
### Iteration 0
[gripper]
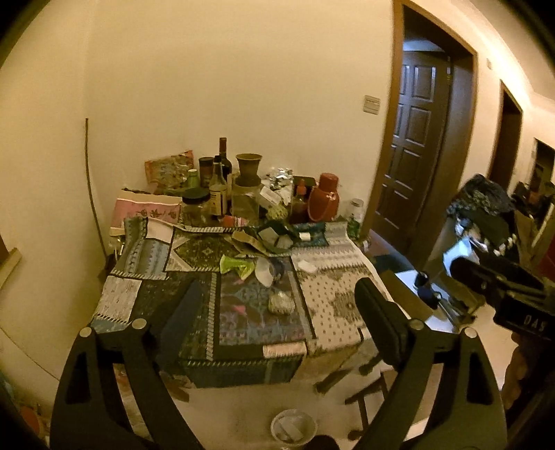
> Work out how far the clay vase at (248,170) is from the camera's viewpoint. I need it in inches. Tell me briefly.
The camera is 25.2 in from the clay vase at (248,170).
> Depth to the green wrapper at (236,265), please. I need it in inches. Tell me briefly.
That's 21.1 in.

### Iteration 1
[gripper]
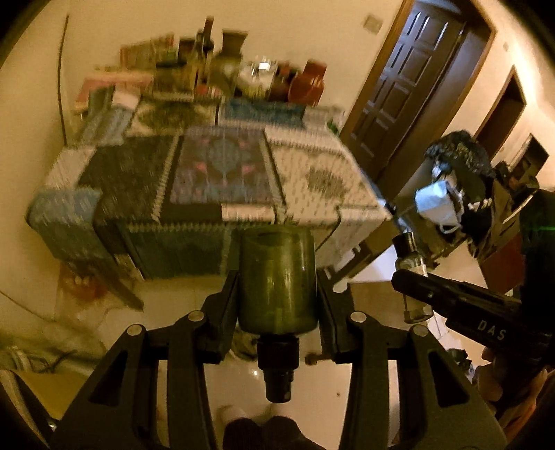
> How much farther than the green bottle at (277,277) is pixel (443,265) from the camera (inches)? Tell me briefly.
Roughly 54.4 in farther from the camera.
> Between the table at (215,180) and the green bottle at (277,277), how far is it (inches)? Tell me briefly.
It comes to 11.7 in.
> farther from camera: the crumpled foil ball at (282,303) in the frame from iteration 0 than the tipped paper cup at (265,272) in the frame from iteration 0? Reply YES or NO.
NO
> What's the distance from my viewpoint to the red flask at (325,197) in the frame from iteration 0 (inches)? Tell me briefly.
Looks like 26.2 in.
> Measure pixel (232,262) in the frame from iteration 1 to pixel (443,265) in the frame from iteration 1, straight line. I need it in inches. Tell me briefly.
Somewhere around 76.0 in.
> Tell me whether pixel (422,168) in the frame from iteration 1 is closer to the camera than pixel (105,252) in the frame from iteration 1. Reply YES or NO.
NO
